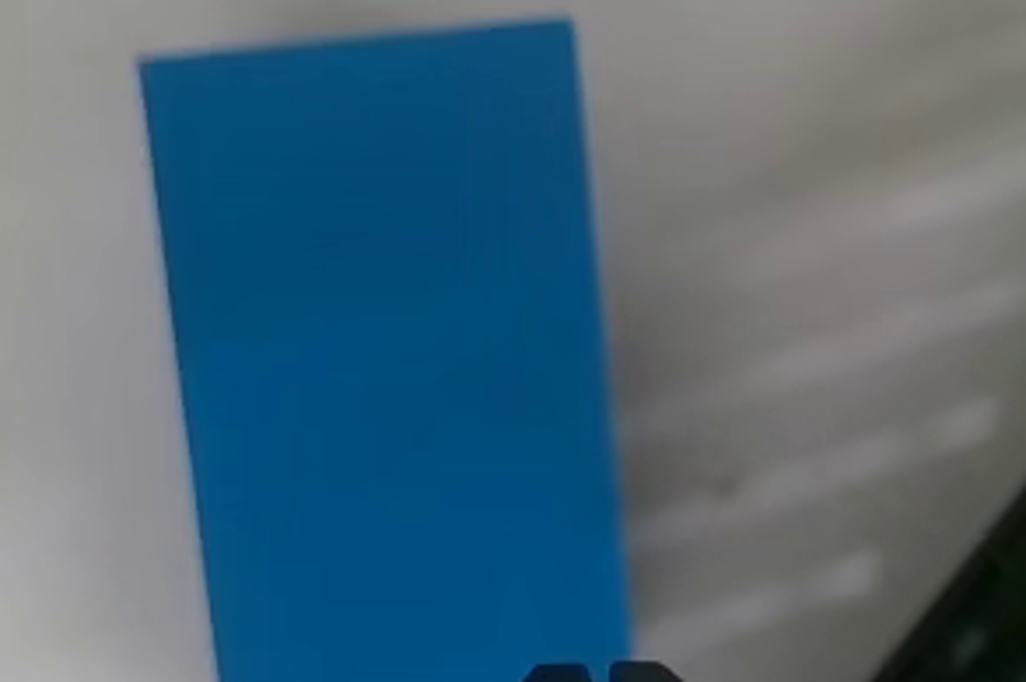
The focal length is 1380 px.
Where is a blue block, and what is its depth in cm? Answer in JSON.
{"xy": [376, 201], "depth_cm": 12.6}
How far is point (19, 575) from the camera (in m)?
0.16
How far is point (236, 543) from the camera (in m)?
0.13
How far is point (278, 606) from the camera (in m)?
0.13
